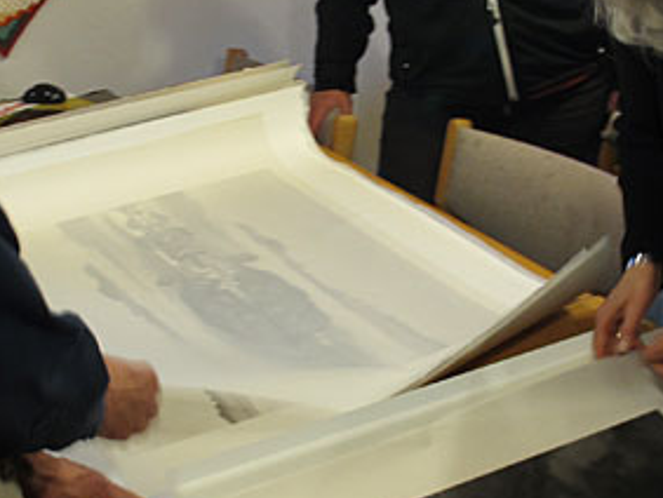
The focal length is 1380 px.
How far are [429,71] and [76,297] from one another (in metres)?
1.11

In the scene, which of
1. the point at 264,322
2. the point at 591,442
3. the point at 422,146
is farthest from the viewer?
the point at 422,146

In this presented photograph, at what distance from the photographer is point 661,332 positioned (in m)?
1.56

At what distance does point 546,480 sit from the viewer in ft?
4.69

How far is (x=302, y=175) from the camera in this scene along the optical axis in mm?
2310

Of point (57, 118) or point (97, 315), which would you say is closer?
point (97, 315)

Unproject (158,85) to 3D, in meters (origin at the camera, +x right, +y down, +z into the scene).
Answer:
(-0.45, -0.42, 3.58)

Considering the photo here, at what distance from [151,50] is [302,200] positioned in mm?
1470

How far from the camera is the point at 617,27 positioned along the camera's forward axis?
170 centimetres

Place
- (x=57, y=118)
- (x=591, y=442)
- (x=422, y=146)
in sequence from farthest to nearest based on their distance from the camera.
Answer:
(x=422, y=146), (x=57, y=118), (x=591, y=442)

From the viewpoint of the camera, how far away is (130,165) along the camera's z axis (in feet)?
7.57

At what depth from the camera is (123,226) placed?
2166mm

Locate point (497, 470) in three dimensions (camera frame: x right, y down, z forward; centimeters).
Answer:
(17, 23, 144)

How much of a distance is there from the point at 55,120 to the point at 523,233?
801mm

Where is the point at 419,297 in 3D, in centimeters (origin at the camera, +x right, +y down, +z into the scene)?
(12, 7, 186)

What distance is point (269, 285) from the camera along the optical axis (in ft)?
6.34

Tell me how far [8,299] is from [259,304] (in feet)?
2.66

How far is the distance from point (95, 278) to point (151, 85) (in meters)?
1.68

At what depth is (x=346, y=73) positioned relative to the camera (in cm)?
281

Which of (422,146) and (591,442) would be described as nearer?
(591,442)

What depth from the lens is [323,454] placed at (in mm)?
1408

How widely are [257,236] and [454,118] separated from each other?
2.13 feet

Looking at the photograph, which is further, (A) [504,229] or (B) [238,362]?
(A) [504,229]
